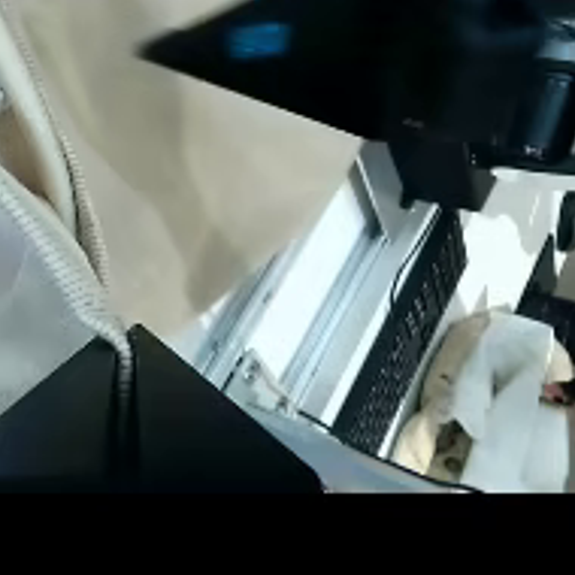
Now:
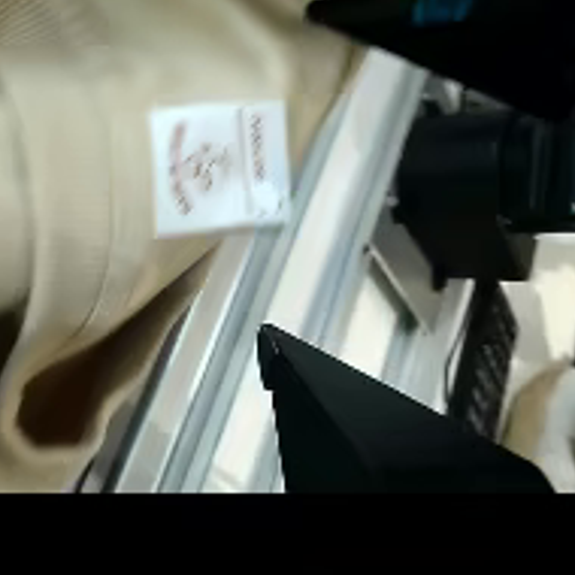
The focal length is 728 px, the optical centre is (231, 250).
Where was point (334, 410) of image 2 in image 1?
on the gripper
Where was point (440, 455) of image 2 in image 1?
on the gripper
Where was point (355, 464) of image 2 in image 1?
on the gripper
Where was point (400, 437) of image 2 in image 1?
on the gripper
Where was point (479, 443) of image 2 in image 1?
on the gripper
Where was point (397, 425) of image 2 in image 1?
on the gripper
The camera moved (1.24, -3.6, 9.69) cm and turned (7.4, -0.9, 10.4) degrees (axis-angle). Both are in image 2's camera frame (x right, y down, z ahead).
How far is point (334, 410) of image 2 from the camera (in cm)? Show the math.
Same point in image 1: it moves with the camera, so can't triangulate
Depth ~ 12.2 cm
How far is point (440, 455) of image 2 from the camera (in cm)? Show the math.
Same point in image 1: it moves with the camera, so can't triangulate
Depth ~ 10.2 cm
